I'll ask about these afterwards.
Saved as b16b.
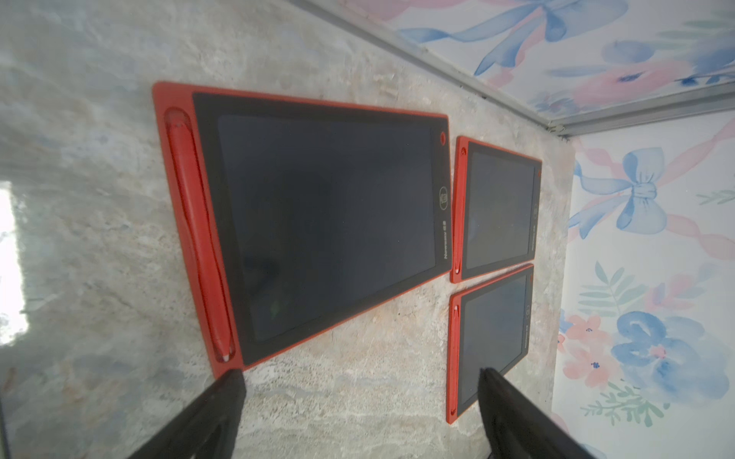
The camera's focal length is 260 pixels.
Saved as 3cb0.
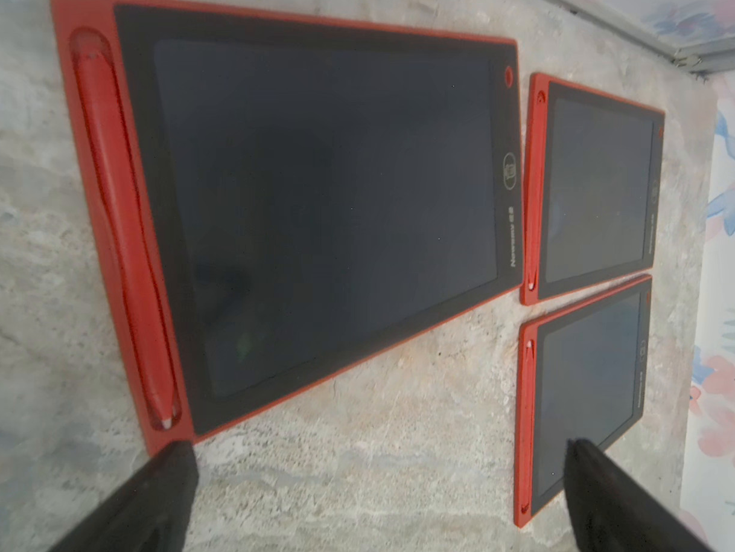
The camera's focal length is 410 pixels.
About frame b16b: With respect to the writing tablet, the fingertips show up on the left side of the frame.
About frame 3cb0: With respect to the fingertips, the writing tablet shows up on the right side of the frame.
